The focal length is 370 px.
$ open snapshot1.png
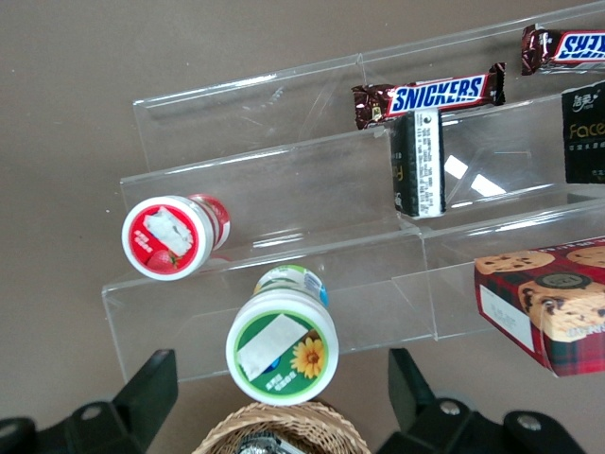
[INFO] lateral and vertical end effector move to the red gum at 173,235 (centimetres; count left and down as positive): (7.5, -3.9)
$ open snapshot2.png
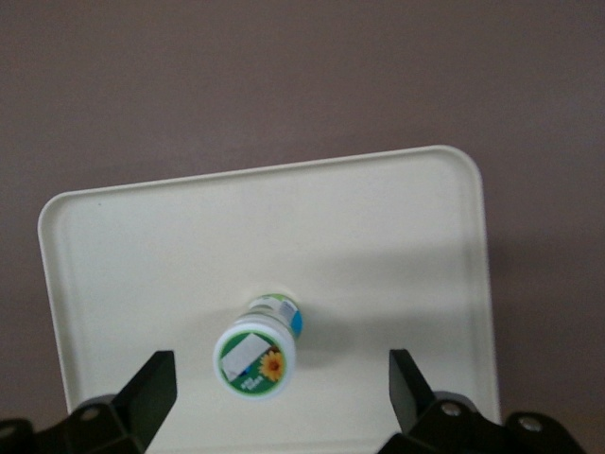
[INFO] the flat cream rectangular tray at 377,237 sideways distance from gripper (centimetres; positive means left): -7.0
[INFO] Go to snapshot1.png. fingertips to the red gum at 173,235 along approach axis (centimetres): 7.9
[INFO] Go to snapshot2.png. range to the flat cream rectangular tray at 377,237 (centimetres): 31.3
